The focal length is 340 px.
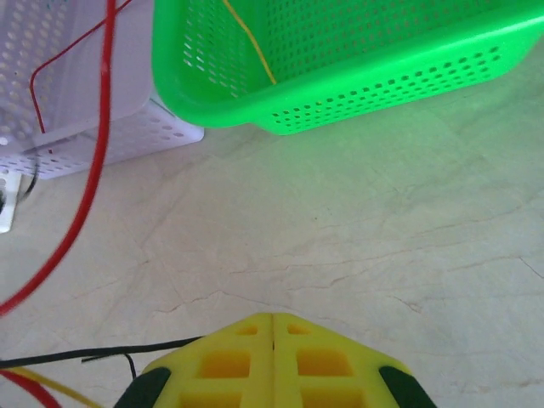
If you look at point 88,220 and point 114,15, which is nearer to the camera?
point 88,220

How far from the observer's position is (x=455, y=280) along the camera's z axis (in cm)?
20.2

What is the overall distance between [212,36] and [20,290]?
0.336m

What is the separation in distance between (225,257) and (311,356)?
20.7cm

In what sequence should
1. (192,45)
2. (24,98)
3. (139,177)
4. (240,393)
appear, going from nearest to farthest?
1. (240,393)
2. (192,45)
3. (139,177)
4. (24,98)

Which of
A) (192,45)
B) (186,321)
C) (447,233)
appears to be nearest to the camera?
(447,233)

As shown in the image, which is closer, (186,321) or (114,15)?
(186,321)

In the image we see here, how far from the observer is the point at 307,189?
0.847ft

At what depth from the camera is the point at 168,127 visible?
11.11 inches

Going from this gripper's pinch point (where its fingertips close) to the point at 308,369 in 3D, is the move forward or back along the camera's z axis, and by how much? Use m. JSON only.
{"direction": "back", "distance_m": 0.021}

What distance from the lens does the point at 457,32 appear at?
139mm

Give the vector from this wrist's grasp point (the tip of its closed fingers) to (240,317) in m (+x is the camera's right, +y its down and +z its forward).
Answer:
(-0.023, 0.050, 0.161)

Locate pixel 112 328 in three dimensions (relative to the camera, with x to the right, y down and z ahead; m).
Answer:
(-0.142, 0.113, 0.303)

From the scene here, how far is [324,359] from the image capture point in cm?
7.1

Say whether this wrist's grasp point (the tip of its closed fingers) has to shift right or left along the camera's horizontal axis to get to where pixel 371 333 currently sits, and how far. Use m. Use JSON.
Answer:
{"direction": "right", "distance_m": 0.065}

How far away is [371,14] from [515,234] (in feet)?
0.648

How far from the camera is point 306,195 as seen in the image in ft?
0.844

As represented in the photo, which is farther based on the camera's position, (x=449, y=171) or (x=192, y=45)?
(x=192, y=45)

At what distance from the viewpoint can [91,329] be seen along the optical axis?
1.027 feet

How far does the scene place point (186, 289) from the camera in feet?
0.920

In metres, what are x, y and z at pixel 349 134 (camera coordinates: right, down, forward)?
(0.062, -0.054, 0.255)

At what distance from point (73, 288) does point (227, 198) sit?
19.4 cm

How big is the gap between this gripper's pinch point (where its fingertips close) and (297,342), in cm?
2.1

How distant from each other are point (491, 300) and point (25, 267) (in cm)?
44.9

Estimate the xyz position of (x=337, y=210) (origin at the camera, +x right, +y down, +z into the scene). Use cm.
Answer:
(5.0, 0.4, 24.4)

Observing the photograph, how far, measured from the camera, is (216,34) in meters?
0.266

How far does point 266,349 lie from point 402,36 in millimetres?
264
